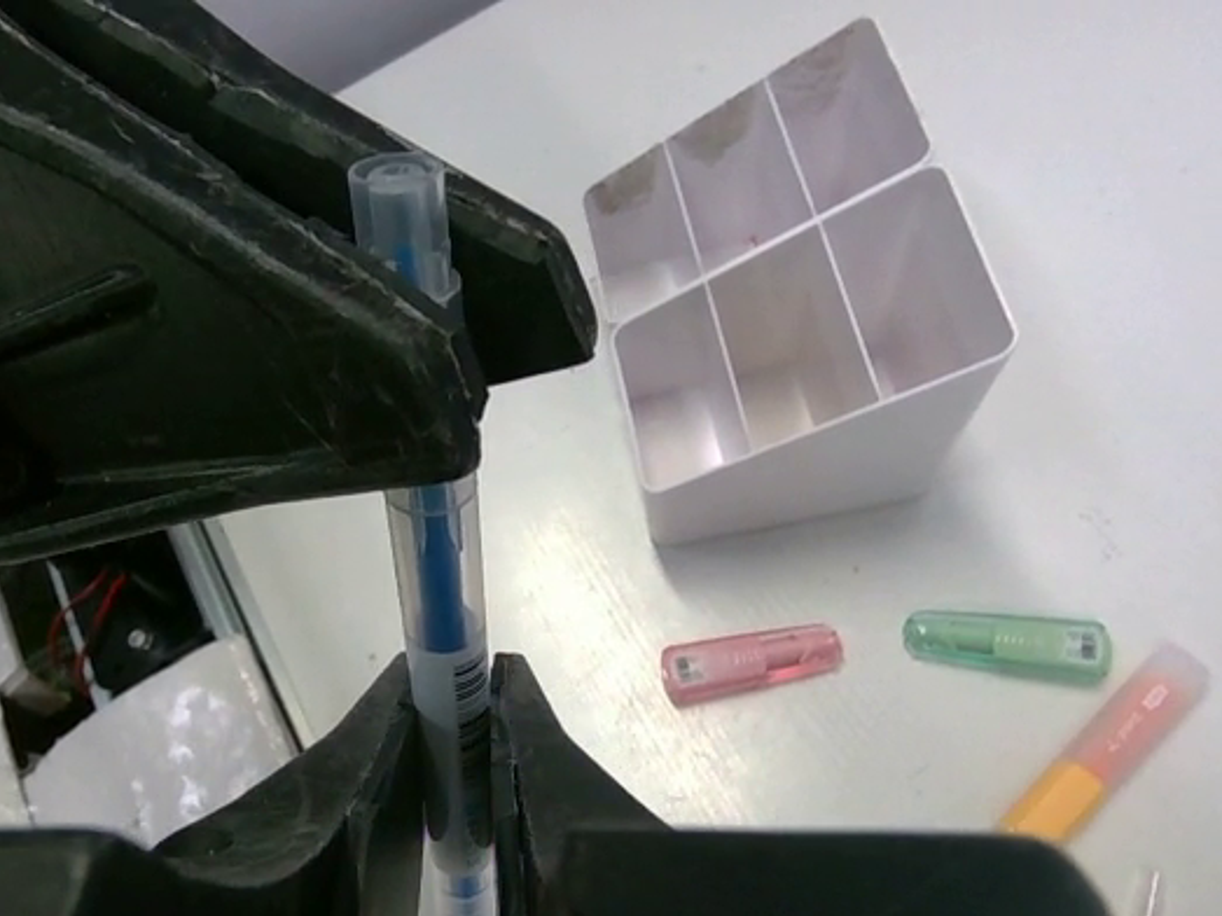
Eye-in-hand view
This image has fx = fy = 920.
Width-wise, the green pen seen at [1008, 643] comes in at 1 in.
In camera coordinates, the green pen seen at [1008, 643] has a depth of 16 in.
